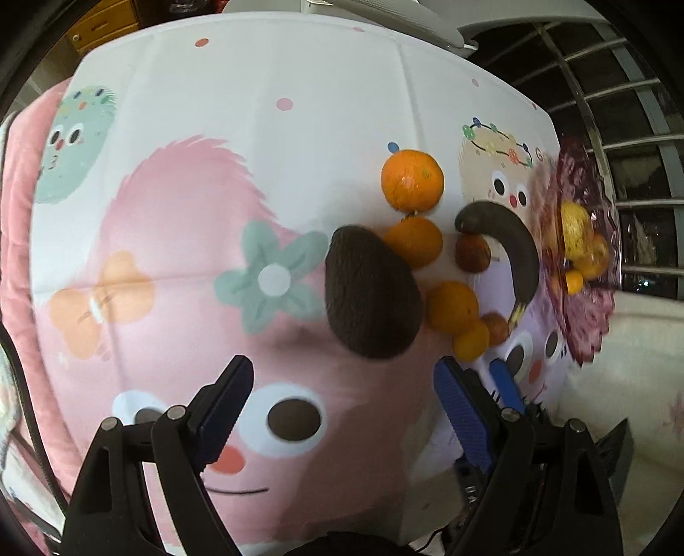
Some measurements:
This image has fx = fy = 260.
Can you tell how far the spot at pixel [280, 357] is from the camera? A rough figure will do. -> approximately 0.17 metres
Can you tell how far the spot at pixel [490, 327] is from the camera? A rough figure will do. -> approximately 0.20 metres
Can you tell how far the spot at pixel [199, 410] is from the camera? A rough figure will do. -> approximately 0.07 metres
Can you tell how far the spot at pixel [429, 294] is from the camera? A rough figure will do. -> approximately 0.19 metres
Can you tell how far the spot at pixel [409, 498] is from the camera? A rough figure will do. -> approximately 0.22 metres
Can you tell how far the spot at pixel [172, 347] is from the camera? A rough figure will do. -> approximately 0.15 metres
